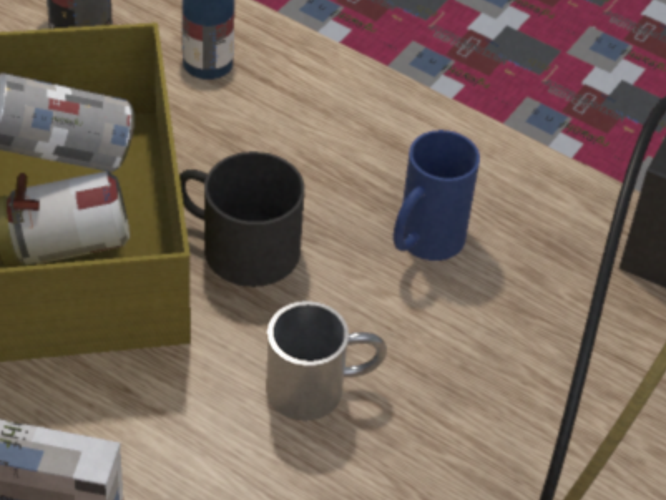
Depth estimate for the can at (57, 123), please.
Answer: 1.42 metres
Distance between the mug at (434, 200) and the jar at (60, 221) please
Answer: 0.34 metres
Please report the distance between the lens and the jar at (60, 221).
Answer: 1.44 metres
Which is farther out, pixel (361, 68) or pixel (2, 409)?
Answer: pixel (361, 68)
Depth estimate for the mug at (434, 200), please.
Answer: 1.49 metres
